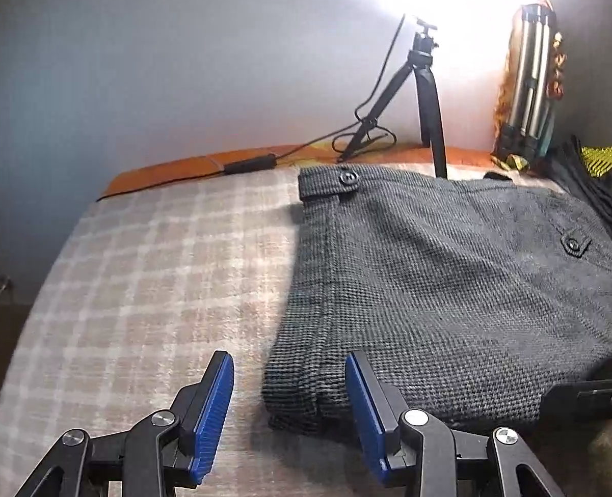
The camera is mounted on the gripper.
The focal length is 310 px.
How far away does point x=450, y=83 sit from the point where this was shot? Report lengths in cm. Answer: 39.1
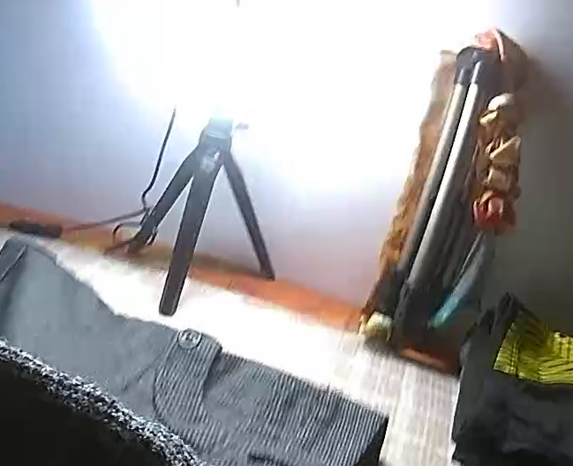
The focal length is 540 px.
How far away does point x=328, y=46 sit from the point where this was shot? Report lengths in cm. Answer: 54.6
